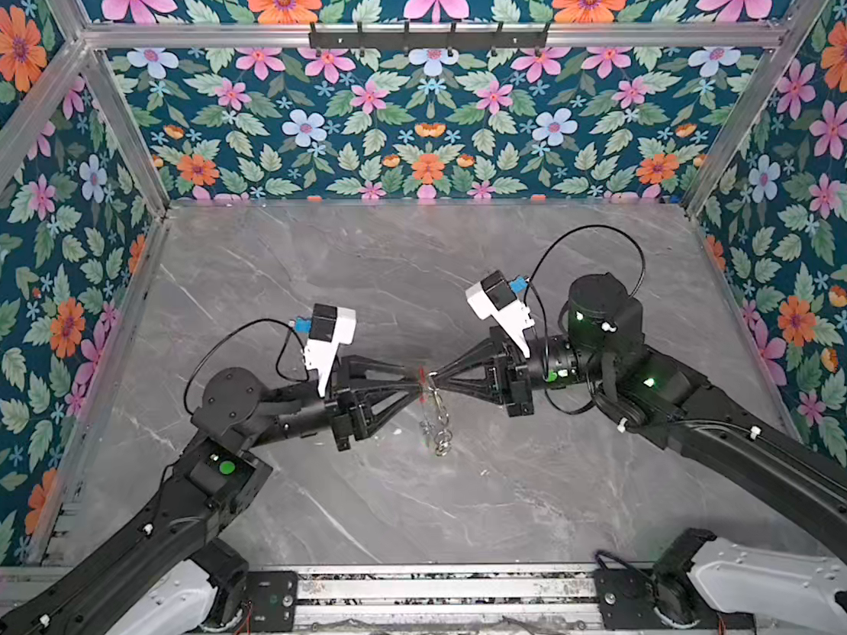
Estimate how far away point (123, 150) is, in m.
1.122
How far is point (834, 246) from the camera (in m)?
0.882
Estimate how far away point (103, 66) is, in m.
0.992
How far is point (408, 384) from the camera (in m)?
0.608
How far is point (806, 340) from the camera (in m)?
0.942
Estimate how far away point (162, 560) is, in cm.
51.6
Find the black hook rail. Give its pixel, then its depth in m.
(499, 39), 0.938 m
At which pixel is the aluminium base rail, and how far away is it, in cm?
(387, 600), 76.8 cm
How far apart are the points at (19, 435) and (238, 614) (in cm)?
42.1
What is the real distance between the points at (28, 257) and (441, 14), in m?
0.771
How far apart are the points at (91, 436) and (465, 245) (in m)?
0.762
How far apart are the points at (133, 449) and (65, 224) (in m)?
0.393
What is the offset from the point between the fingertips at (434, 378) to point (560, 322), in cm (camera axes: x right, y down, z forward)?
13.7, -6.7, -2.4
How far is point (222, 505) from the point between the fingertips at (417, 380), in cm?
23.7
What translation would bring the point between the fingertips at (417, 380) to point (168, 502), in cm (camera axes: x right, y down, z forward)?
-24.3, 9.7, -9.1
